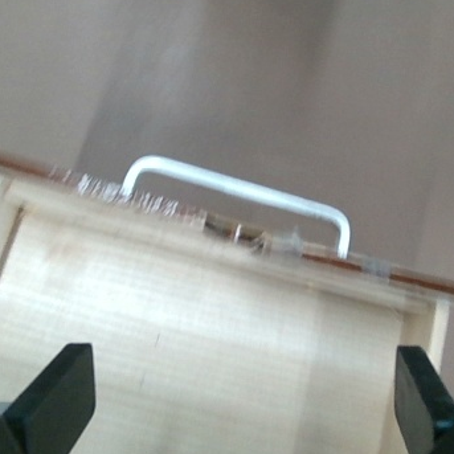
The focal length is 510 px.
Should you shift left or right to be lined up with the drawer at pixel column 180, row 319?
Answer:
Left, no doubt.
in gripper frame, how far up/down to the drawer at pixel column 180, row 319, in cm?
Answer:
It's 5.5 cm down.
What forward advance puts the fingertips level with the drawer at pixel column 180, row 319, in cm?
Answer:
Still 19.7 cm.
